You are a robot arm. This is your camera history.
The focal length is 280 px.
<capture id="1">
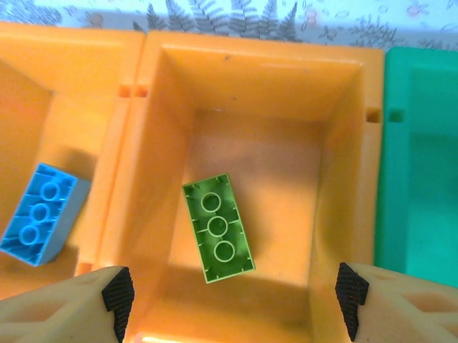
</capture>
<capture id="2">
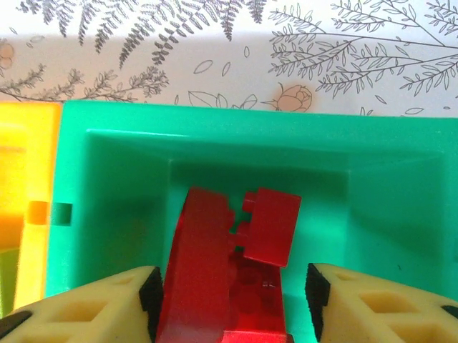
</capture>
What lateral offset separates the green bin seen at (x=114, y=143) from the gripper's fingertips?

41 mm to the left

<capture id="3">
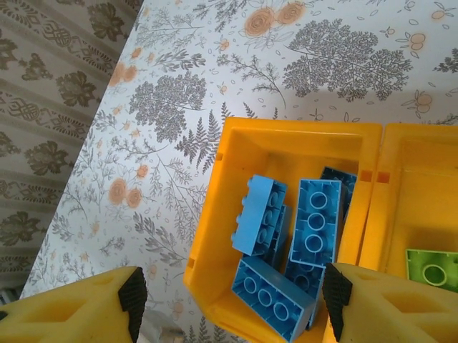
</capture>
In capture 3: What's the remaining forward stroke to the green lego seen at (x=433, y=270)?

70 mm

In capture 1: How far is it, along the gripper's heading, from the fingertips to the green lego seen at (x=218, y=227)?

77 mm

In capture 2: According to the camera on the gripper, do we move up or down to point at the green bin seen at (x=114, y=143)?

Up

